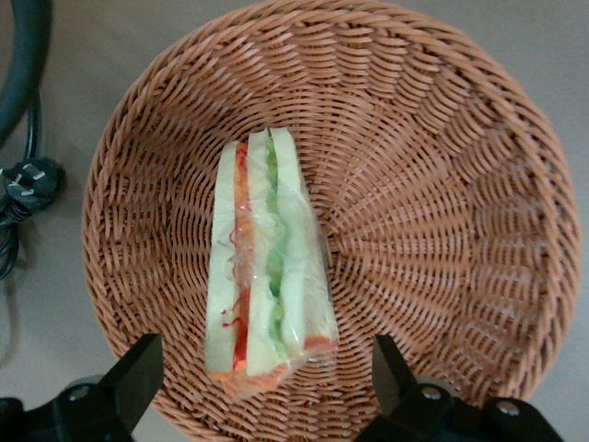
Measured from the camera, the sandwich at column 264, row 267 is 16.3 centimeters away.
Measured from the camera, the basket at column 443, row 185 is 22.7 centimeters away.
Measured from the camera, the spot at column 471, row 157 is 21.0 centimeters away.
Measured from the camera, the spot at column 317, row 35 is 19.9 centimeters away.
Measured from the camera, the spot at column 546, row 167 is 17.8 centimeters away.
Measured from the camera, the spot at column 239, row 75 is 22.5 centimeters away.
